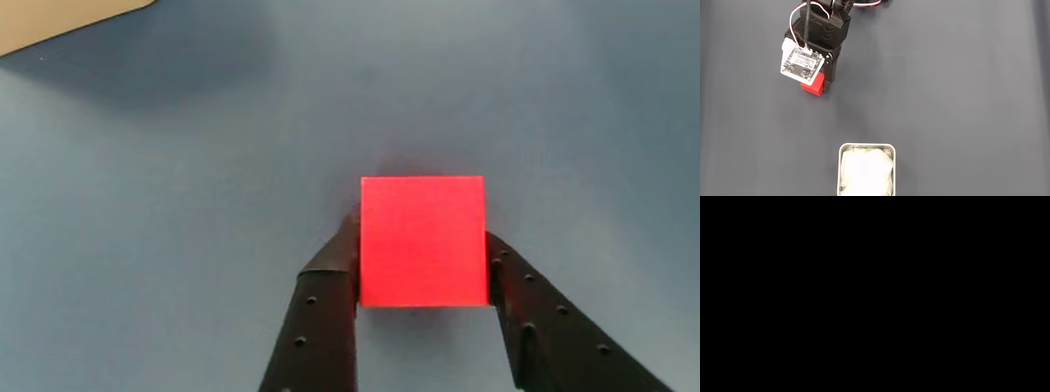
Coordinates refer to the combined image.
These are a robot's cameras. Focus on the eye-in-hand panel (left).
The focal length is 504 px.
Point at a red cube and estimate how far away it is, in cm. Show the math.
Location: (422, 218)
Opposite edges: (422, 175), (422, 306)
Span in pixels = 306 - 175 = 131 px
True span: about 3.4 cm
Distance from the camera = focal length * true span / span in pixels = 504 * 3.4 / 131 = 13.1 cm
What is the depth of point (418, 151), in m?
0.176
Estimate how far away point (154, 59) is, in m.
0.182
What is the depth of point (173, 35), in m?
0.184
